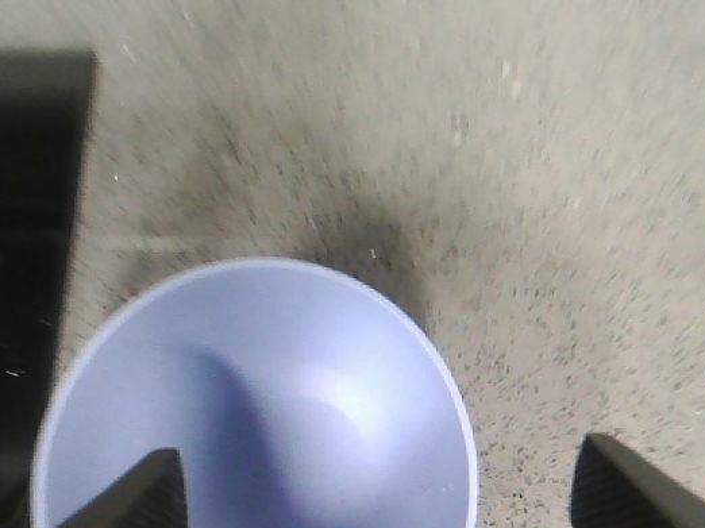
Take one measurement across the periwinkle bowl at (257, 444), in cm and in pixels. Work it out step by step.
Actual size ≈ 14.7 cm
Edge pixels: (37, 453), (476, 453)
Size in the image = 476 - 37 = 439 px
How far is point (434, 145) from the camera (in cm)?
31.5
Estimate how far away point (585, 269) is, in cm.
29.5
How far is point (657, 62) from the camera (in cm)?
31.4
